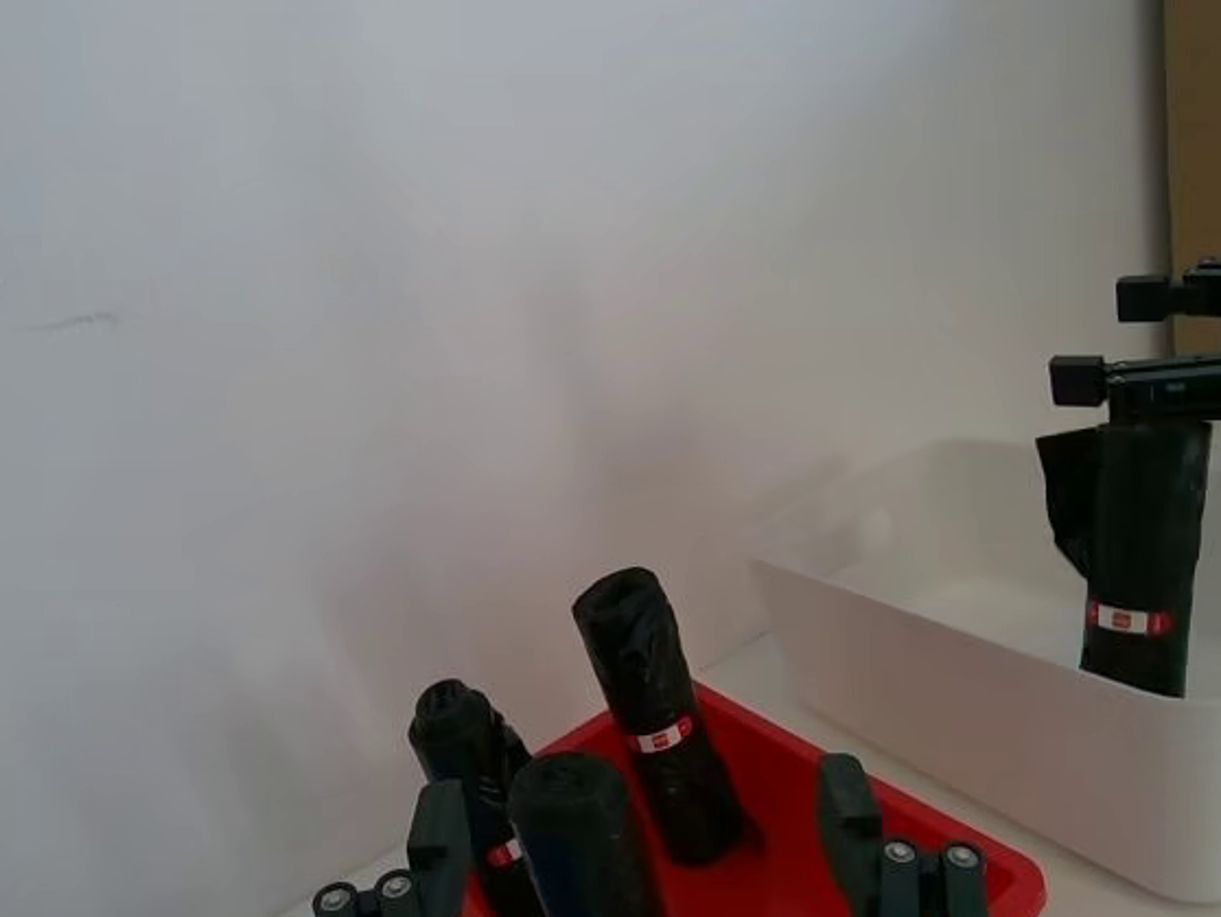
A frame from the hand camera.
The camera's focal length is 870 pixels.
how big is the black roll near [624, 613] lengthwise ~15.5 centimeters
What's the black roll near [624, 613]'s width? ~3.8 centimeters
please estimate depth for the black roll near [624, 613] ~39.2 centimeters
